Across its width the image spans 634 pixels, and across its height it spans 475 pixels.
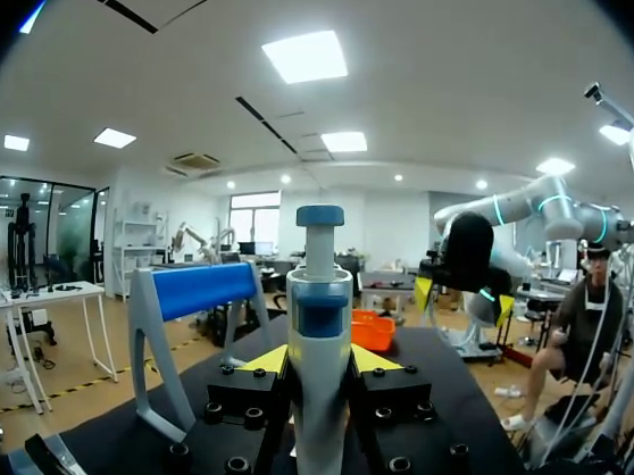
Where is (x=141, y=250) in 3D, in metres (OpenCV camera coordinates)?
(-3.474, 0.182, 3.862)

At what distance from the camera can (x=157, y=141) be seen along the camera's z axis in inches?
113.95

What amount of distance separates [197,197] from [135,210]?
1.955m

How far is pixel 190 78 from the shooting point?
1.728m

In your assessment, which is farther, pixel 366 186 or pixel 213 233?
pixel 213 233

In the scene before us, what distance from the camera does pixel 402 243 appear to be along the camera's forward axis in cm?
527.1

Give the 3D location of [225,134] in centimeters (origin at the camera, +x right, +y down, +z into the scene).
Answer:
(-129.9, -149.6, 307.0)

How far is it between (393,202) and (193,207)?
4.850 meters

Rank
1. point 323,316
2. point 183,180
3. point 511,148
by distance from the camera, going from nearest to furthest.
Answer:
point 323,316, point 511,148, point 183,180

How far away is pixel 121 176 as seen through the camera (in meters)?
3.419

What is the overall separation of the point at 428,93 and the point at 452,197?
3.825 m

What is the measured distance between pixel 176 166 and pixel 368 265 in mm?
4635

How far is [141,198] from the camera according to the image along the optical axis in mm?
3904

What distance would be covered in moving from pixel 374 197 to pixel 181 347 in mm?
4904

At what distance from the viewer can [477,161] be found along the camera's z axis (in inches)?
132.25

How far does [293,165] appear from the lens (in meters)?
4.324

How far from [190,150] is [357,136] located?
2673 millimetres

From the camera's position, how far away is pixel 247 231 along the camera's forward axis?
6.215 m

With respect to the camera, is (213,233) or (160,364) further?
(213,233)

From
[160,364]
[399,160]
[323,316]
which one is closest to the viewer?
[323,316]

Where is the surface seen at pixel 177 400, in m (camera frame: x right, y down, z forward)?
(-0.180, 0.203, 0.217)

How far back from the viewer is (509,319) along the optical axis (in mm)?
2006

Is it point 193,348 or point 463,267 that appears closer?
point 463,267
